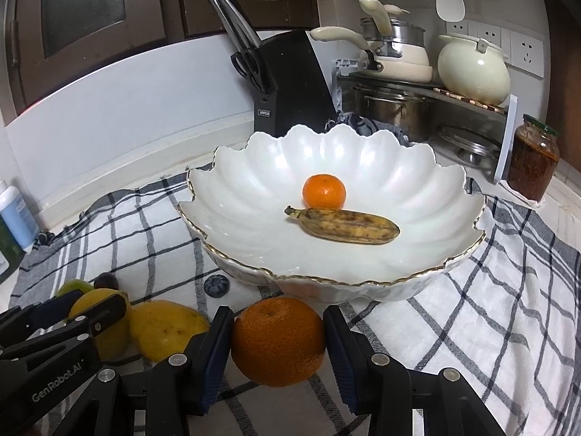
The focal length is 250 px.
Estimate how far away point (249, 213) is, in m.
0.27
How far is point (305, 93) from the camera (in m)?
0.40
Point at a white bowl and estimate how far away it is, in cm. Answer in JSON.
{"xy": [237, 215], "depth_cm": 26.3}
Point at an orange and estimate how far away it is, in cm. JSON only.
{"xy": [277, 338], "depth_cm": 9.9}
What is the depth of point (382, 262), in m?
0.21
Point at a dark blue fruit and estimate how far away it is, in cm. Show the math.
Pixel: (216, 286)
Edge pixels: (203, 286), (229, 286)
Apparent span = 229 - 203 = 26 px
Real span: about 2.2 cm
Depth = focal length * real span / apparent span = 250 * 2.2 / 26 = 21.2 cm
